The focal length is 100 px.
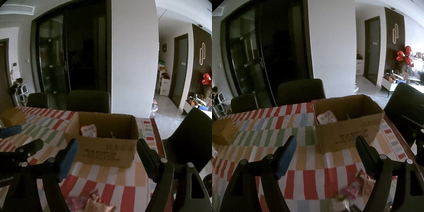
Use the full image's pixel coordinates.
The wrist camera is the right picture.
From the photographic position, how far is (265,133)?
0.468 metres

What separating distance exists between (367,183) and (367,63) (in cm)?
362.7

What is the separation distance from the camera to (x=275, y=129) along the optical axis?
1.608 feet

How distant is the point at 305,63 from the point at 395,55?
220.6 cm

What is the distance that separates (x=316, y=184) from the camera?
9.88 inches

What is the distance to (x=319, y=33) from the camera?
1.018 m

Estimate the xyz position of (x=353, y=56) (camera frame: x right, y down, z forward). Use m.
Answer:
(0.476, -0.688, 1.195)

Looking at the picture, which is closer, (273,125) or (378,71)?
(273,125)

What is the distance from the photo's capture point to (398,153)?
0.281 metres

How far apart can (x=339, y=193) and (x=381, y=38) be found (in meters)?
2.908

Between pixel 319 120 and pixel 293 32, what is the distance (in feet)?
4.569

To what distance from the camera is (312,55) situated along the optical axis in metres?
1.176

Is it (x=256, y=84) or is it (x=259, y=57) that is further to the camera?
(x=256, y=84)

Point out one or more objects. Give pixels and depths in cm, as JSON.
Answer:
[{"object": "orange-white packet", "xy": [327, 117], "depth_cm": 41.5}, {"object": "box", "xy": [348, 124], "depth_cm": 27.9}]

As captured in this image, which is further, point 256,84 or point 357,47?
point 357,47

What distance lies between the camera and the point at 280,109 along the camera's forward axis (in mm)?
635

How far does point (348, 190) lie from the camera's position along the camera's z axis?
0.203 m

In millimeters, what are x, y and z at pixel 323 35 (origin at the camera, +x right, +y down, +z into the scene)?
(49, -883, 1035)
